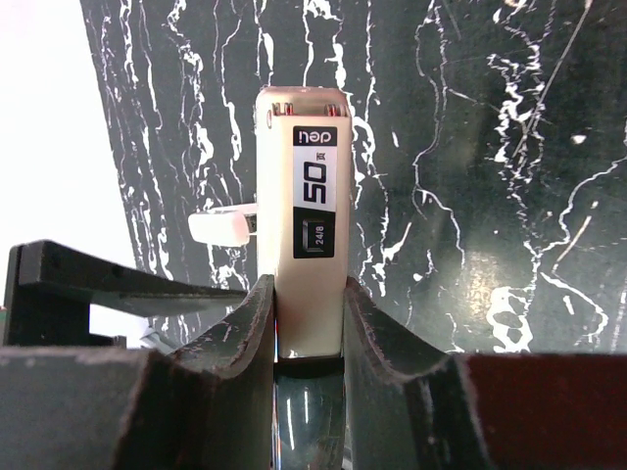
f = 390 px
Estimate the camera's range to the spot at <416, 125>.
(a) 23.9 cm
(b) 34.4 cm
(a) 23.9 cm

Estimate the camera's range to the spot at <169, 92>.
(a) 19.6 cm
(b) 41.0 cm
(b) 41.0 cm

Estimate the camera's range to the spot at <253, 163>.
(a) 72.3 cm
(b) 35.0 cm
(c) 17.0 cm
(b) 35.0 cm

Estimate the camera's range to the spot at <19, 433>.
3.0 cm

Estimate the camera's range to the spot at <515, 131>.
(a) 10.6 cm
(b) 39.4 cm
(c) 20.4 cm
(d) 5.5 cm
(c) 20.4 cm

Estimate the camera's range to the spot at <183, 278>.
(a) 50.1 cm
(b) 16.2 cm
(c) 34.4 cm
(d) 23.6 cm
(a) 50.1 cm

